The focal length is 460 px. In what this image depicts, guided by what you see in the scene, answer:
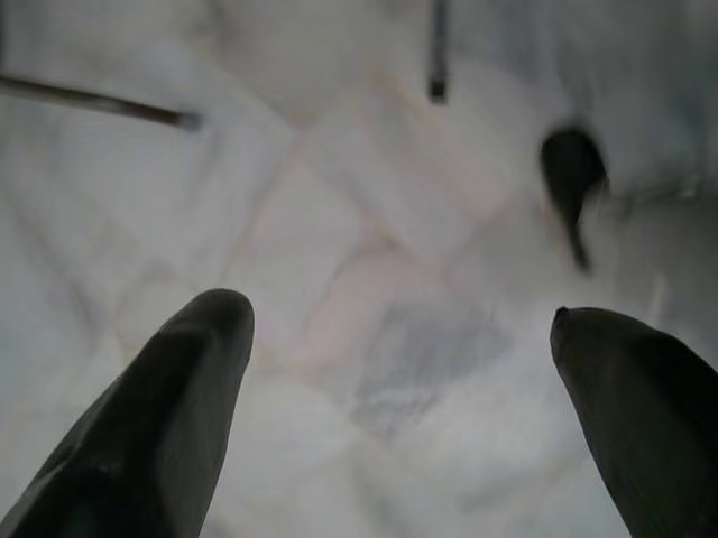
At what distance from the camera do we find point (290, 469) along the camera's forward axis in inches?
28.45

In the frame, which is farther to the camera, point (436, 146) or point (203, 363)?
point (436, 146)

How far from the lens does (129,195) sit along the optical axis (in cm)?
76.9

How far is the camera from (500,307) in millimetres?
603

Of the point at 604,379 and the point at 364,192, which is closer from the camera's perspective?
the point at 604,379

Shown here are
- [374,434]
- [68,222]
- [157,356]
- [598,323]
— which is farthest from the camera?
[68,222]

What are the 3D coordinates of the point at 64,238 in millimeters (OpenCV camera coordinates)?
(-544, -62, 801)

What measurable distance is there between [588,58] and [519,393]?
1.410ft

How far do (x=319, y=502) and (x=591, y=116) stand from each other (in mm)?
678

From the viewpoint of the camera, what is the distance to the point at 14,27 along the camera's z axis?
2.687 ft

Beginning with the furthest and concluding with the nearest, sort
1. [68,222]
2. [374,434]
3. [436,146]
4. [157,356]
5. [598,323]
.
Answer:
[68,222] > [374,434] > [436,146] > [598,323] > [157,356]

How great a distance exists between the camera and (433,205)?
59.7 cm

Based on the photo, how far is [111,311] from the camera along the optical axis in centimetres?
78.8

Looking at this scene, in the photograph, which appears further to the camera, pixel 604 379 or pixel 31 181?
pixel 31 181

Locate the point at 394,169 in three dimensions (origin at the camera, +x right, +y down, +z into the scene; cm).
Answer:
(3.4, -13.6, 59.9)

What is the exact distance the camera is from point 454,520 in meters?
0.667

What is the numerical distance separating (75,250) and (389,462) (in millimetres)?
652

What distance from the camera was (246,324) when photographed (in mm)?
100

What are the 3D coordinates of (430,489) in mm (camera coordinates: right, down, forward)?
(91, 319, 667)

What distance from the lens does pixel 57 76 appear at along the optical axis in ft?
2.639

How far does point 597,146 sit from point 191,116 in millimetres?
589

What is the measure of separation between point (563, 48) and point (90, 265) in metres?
0.809

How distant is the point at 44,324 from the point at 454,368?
73.9 cm
